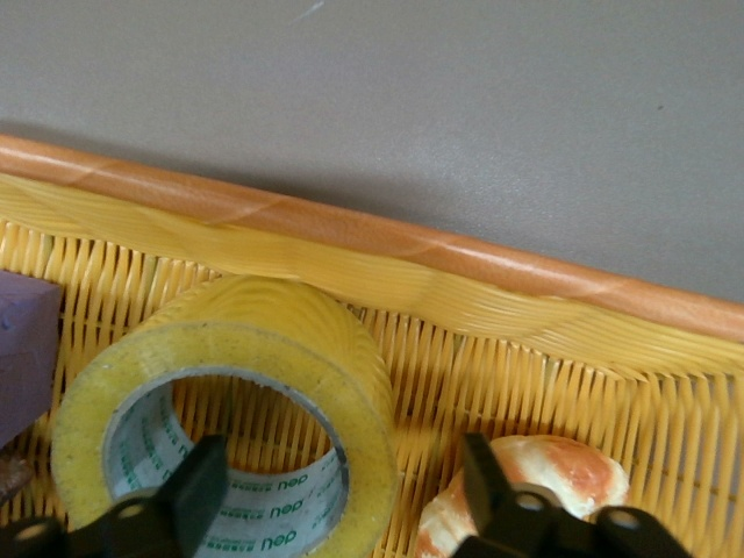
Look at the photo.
For the fingertips to meet the croissant at 587,481, what sideways, vertical and forward/back shift is required in mm? Number only. Use signs: + is left and down and forward.
Answer:
[-88, 13, -4]
Give the vertical distance between the gripper's pointing direction and the tape at 274,334 in the hand-mounted camera view. Answer in mm. Number only. Count down as positive.
Answer:
-48
Which way to the tape at 274,334 from the tool tip, left or right?
Answer:
left
Estimate depth: the tape at 274,334. Answer in mm. Number only.
Answer:
130
